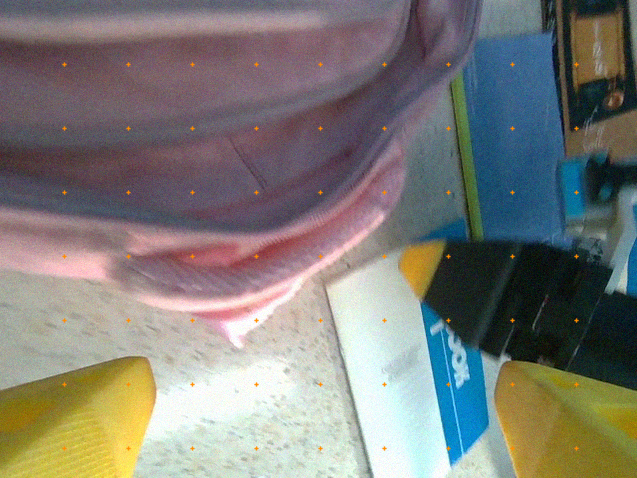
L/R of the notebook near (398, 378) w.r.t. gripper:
right
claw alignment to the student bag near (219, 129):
4.0 cm to the left, 4.3 cm up
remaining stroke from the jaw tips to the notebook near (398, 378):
13.6 cm
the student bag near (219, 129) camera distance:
14.7 cm
